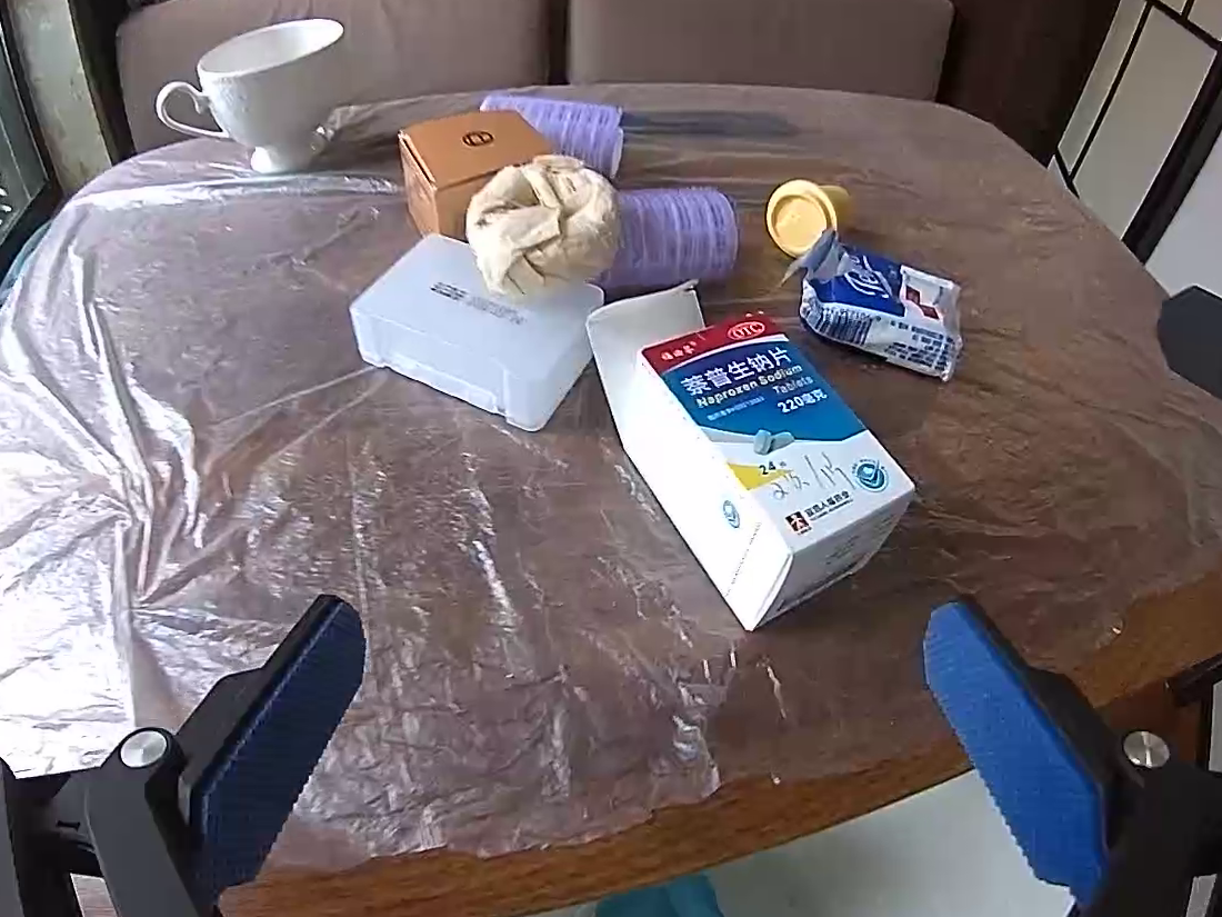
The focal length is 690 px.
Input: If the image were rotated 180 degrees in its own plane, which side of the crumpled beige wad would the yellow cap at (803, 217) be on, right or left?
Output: left
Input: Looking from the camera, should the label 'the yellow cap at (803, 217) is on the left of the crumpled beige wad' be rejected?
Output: yes
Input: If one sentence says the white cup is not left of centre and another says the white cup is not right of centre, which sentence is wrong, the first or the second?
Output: the first
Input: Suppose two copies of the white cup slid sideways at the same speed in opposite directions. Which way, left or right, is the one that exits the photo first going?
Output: left
